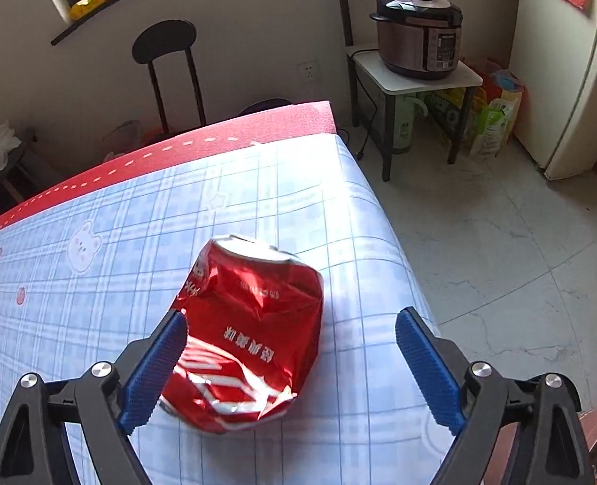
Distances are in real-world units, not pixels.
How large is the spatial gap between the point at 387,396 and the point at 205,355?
3.56 inches

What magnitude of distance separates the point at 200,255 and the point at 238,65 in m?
1.05

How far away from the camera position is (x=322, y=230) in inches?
7.54

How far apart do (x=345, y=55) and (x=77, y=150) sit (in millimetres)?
1266

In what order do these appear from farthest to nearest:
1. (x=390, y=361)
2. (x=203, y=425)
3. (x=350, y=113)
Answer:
(x=350, y=113), (x=390, y=361), (x=203, y=425)

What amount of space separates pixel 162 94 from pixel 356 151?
844mm

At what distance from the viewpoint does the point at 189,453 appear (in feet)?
0.45

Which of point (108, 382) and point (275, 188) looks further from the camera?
point (275, 188)

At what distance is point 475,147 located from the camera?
3.376 ft

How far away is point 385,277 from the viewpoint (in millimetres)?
163

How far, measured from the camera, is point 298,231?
196 mm

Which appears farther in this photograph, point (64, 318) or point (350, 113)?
point (350, 113)

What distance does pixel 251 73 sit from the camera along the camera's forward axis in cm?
98.5

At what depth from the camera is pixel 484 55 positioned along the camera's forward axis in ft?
3.19

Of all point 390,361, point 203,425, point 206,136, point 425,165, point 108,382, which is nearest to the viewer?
point 108,382

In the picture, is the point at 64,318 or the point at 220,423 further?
the point at 64,318

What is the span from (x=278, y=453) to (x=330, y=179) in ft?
0.62

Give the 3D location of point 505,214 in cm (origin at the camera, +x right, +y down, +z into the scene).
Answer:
(82.0, -10.2, 92.5)

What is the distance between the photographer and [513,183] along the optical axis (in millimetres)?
977

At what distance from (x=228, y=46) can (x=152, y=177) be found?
88.8cm

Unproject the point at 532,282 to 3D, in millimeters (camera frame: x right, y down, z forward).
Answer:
(839, 154, 778)

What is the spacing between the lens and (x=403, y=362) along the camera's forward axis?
0.13m

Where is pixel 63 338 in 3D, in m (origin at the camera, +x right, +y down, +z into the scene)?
(-0.217, 0.093, 0.191)
